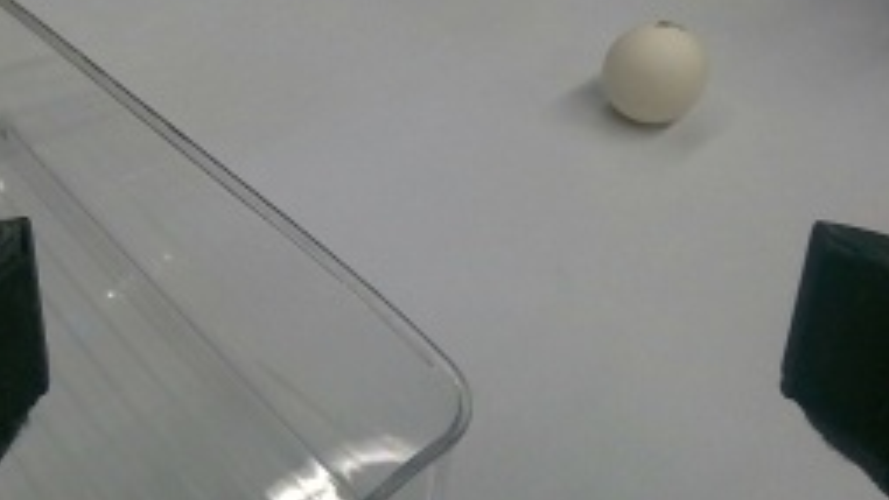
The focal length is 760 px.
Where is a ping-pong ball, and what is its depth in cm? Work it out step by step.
Location: (652, 78)
Endpoints: (617, 110), (691, 35)
Span in pixels = √((691 - 617)² + (110 - 35)²) = 105 px
True span ≈ 4.0 cm
Distance from the camera = focal length × true span / span in pixels = 760 × 4.0 / 105 = 29.0 cm
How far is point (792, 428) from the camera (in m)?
0.216
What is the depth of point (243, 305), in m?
0.214
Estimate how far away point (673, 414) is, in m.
0.219
